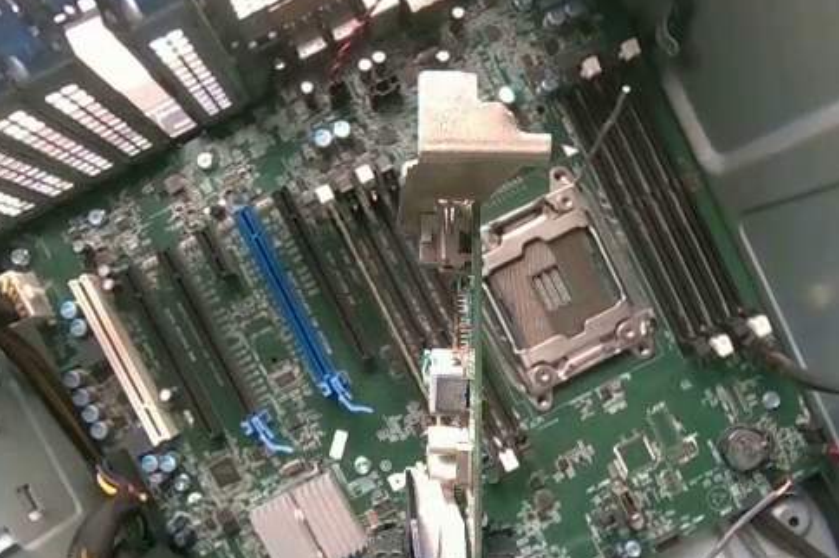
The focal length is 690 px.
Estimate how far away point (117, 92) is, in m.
0.253
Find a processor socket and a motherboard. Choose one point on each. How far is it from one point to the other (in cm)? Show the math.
Processor socket: at (565, 302), depth ≈ 33.0 cm
Motherboard: at (257, 297), depth ≈ 32.9 cm
Gap across the image ≈ 14.9 cm
Depth gap = 33.0 - 32.9 = 0.1 cm
Total distance = √(gap across the image² + depth gap²) = √(14.9² + 0.1²) = 14.9 cm
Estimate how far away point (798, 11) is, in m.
0.234
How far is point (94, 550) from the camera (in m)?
0.264
